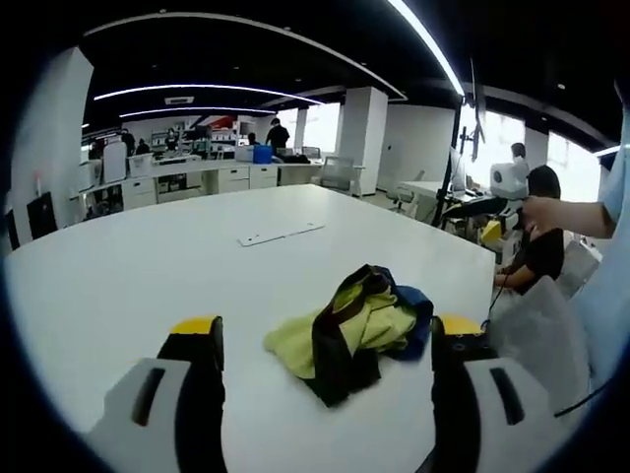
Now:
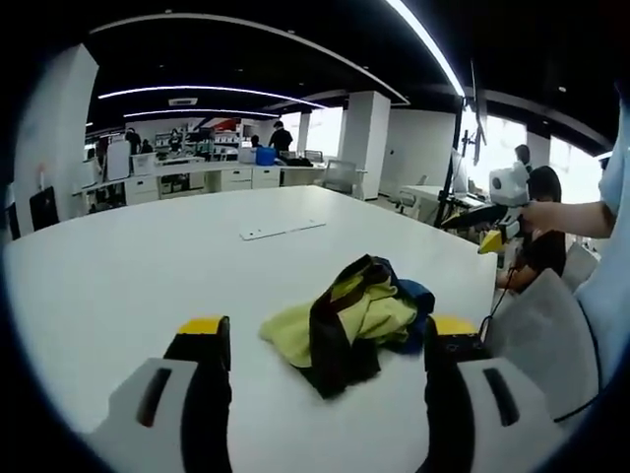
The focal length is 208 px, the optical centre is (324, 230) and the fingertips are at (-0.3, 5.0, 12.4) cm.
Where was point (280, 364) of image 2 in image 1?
[285, 375]
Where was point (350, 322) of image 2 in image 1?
[352, 334]
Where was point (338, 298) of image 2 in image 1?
[339, 309]
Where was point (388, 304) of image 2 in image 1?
[388, 314]
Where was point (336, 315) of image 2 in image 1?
[337, 327]
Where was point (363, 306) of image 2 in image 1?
[364, 317]
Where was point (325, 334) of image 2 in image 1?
[327, 346]
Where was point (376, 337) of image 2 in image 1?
[376, 346]
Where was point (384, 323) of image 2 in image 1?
[384, 334]
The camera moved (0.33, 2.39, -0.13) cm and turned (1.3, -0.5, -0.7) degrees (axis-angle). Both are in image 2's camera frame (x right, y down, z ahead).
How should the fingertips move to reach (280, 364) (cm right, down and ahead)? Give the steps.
Same point in image 1: (285, 375)
Lens distortion: too large to triangulate
Depth ≈ 21.8 cm
Right of the camera ≈ -5.6 cm
Down from the camera ≈ 16.8 cm
Offset = (right, down, depth) − fingertips = (-5.6, 16.8, 21.8) − (-0.3, 5.0, 12.4) = (-5.3, 11.8, 9.4) cm
Is that point where the fingertips would close? no
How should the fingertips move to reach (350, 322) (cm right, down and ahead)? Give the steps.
Same point in image 1: (352, 334)
Lens distortion: too large to triangulate
Depth ≈ 24.1 cm
Right of the camera ≈ 3.3 cm
Down from the camera ≈ 11.5 cm
Offset = (right, down, depth) − fingertips = (3.3, 11.5, 24.1) − (-0.3, 5.0, 12.4) = (3.6, 6.5, 11.7) cm
Is that point where the fingertips would close? no
